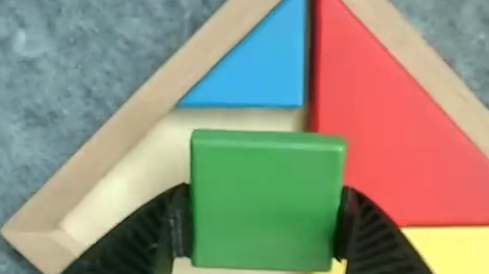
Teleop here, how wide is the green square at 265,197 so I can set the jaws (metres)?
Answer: About 0.035 m.
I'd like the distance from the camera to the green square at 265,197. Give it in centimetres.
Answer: About 10.8 cm.
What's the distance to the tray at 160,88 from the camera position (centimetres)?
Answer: About 12.4 cm.
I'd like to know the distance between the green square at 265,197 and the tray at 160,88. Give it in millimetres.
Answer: About 41 mm.
